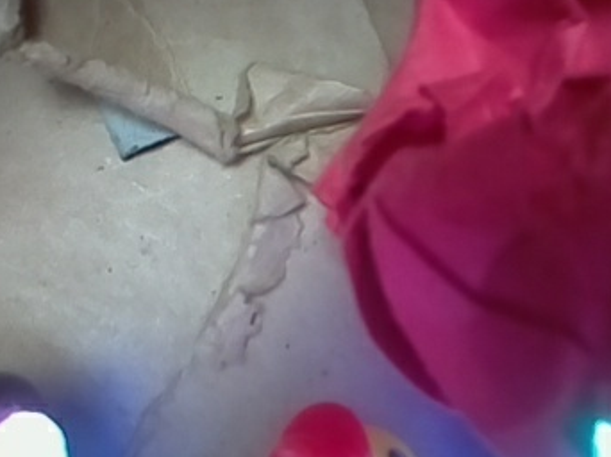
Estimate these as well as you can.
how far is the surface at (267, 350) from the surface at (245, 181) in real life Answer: about 0.8 inches
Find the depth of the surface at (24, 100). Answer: about 3.0 inches
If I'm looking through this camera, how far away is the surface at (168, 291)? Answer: about 2.9 inches
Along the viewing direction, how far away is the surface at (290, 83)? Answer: about 3.0 inches
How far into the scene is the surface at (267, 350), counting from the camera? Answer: about 2.9 inches
